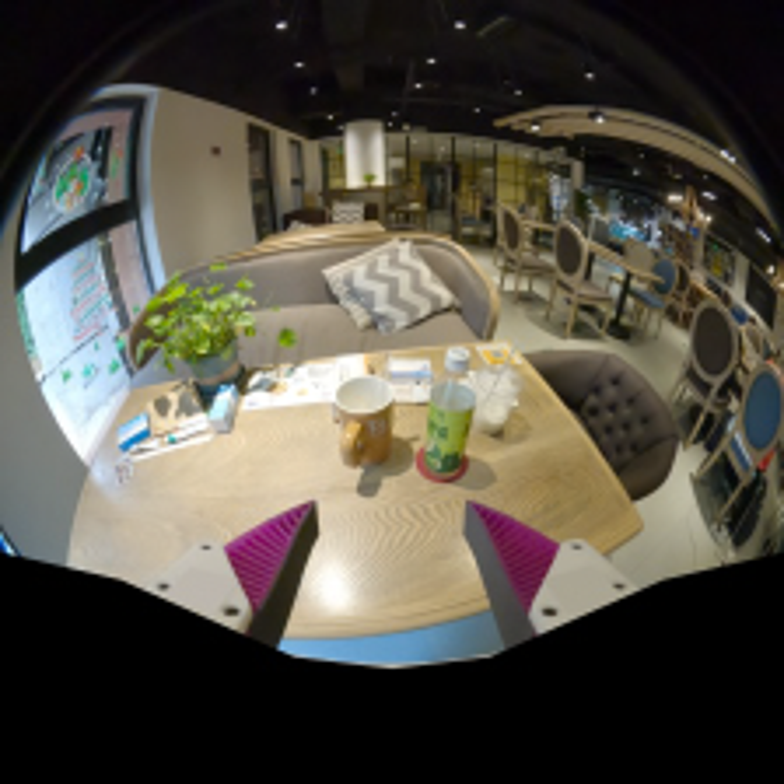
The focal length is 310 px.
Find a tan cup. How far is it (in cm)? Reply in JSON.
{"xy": [369, 425], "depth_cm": 43.3}
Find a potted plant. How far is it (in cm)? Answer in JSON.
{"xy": [194, 330], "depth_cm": 53.6}
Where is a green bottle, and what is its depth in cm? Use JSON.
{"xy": [449, 428], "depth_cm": 41.9}
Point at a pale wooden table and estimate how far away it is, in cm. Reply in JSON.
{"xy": [211, 509], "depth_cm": 41.4}
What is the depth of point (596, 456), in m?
0.49
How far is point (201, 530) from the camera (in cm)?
38.0
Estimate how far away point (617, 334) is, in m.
2.42
